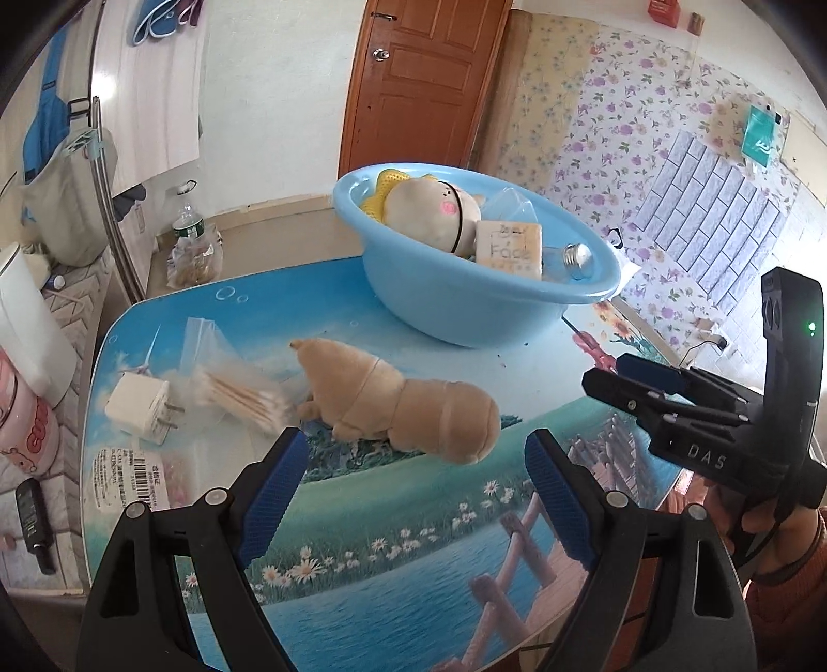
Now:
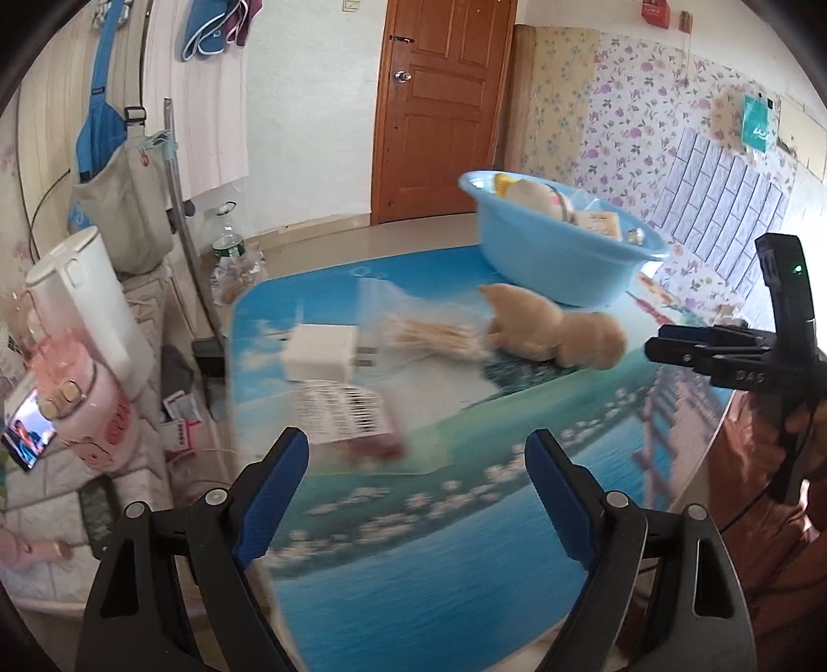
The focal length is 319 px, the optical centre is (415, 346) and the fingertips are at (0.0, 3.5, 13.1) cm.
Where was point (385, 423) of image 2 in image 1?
[164, 500]
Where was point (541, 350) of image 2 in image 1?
[358, 434]
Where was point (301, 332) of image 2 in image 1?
[123, 383]
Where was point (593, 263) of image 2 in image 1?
[487, 301]
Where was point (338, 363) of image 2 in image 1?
[141, 425]
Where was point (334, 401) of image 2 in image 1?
[121, 473]
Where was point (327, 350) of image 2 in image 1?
[136, 407]
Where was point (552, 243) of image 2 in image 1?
[428, 274]
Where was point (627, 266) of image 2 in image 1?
[542, 304]
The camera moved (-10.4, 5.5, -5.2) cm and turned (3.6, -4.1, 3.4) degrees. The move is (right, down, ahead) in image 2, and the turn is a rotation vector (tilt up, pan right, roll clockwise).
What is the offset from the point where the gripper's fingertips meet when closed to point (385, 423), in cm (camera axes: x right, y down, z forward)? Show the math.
In image 1: (164, 500)
Lens distortion: too large to triangulate
Depth by eye: about 17.1 cm
Right of the camera = (x - centre x) * depth / focal length = (385 - 415) * 17.1 / 319 = -1.6 cm
Down from the camera = (y - centre y) * depth / focal length = (423 - 346) * 17.1 / 319 = 4.1 cm
From the fingertips = (right, down, depth) - fingertips = (-1.6, 4.1, 17.1) - (0.0, 3.5, 13.1) = (-1.6, 0.6, 4.0) cm
If I closed now, would that point be between the fingertips? no
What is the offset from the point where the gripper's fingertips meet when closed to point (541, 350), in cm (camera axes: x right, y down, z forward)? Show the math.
In image 1: (358, 434)
Lens distortion: small
Without the rotation = (358, 434) rotated by (-3.6, 4.1, -3.4) degrees = (386, 458)
Disparity in x = 386 - 541 = -155 px
Pixels from centre = 386 - 415 = -29 px
Depth = (focal length * move right - pixels from centre * move ahead) / disparity = (319 * (-10.4) - (-29) * (-5.2)) / (-155) = (-3317.6 - 150.8) / (-155) = -3468.4 / (-155) = 22.4 cm
Right of the camera: about 9.4 cm
Down from the camera: about 0.3 cm
From the fingertips = (right, down, depth) - fingertips = (9.4, 0.3, 22.4) - (0.0, 3.5, 13.1) = (9.4, -3.2, 9.3) cm
If I closed now, would that point be between the fingertips? no
